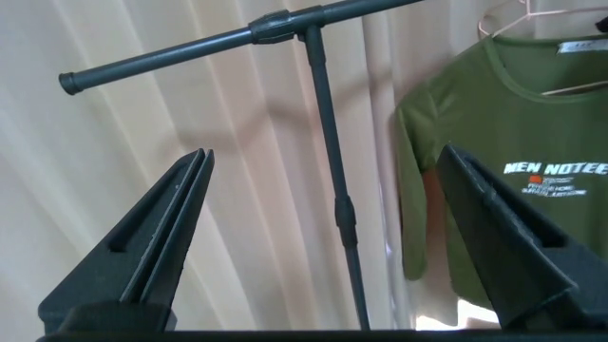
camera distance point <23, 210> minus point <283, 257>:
-231 millimetres
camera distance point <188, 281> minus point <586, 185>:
372 millimetres
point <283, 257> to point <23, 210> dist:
564 millimetres
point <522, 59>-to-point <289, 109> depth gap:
220 millimetres
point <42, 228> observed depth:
626 millimetres
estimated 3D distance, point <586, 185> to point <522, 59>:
193 millimetres
